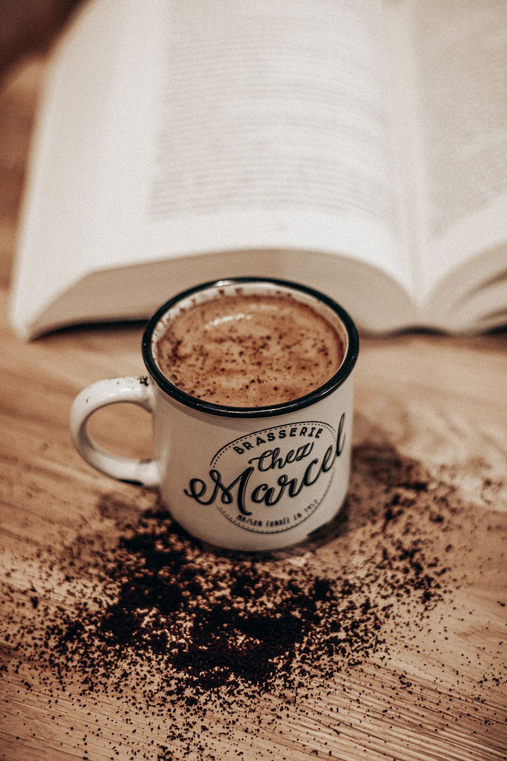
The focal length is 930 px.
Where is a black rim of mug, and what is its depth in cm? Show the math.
Pixel: (251, 411)
Endpoints: (143, 356), (358, 352)
Size in pixels = sqrt((358 - 143)^2 + (356 - 352)^2) = 215 px
Physical size: about 7.2 cm
Depth = focal length * physical size / size in pixels = 930 * 7.2 / 215 = 31.1 cm
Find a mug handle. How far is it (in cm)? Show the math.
Pixel: (97, 452)
Endpoints: (103, 380), (125, 482)
Size in pixels = sqrt((125 - 103)^2 + (482 - 380)^2) = 104 px
Physical size: about 3.7 cm
Depth = focal length * physical size / size in pixels = 930 * 3.7 / 104 = 33.1 cm
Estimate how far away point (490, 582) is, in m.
0.336
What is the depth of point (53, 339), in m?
0.437
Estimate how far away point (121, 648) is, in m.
0.317
